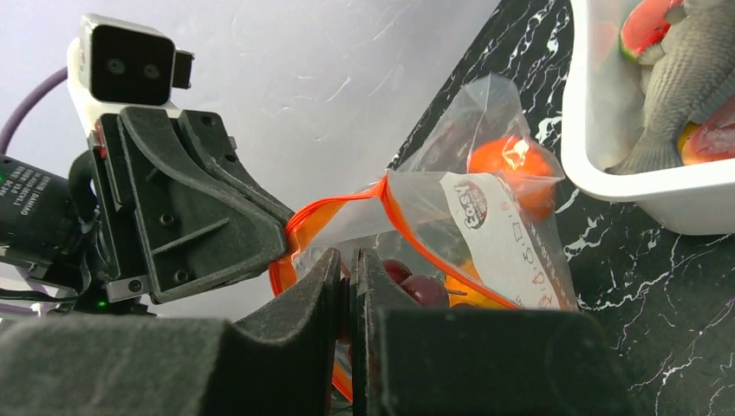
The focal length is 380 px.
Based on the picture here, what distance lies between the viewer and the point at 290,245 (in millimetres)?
150

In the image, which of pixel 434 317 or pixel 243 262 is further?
pixel 243 262

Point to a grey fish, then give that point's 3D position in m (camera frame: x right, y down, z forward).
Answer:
(685, 78), at (0.238, -0.100, 0.279)

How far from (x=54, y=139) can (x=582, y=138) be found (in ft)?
2.166

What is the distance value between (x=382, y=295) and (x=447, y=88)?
637mm

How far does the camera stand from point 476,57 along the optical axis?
64.0cm

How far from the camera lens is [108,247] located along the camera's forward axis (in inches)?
7.53

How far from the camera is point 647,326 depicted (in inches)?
12.39

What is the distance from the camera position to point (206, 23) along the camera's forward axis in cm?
54.3

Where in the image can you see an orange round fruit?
(512, 165)

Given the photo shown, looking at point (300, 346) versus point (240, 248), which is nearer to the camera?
point (300, 346)

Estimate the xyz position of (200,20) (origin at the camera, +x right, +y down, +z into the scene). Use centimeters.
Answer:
(-24.2, -27.7, 53.8)

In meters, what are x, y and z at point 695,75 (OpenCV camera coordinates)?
(0.243, -0.101, 0.276)

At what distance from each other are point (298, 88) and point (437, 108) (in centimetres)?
24.3

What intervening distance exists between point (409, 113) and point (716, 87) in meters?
0.490

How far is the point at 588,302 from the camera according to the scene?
0.356 meters

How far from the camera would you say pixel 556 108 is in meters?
0.476

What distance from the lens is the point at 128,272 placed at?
0.184 m
